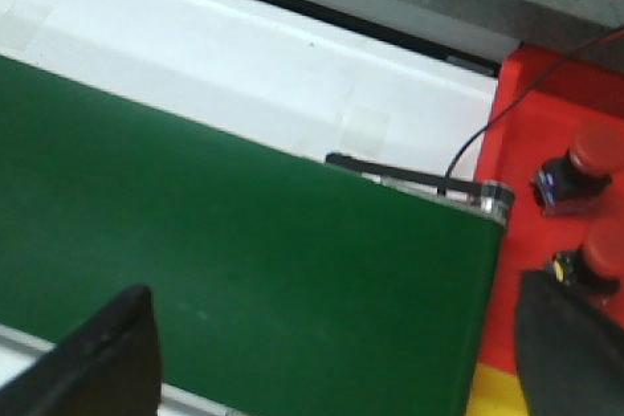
Horizontally speaking, is the green conveyor belt at pixel 321,292 between the red button at pixel 615,248 and the left edge of the image?
A. no
B. yes
Answer: B
If a robot sorting these two by position mixed up its rule and ordered them left-to-right instead of right-to-left, which comes first, the green conveyor belt at pixel 321,292 or the red button at pixel 615,248?
A. the red button
B. the green conveyor belt
Answer: B
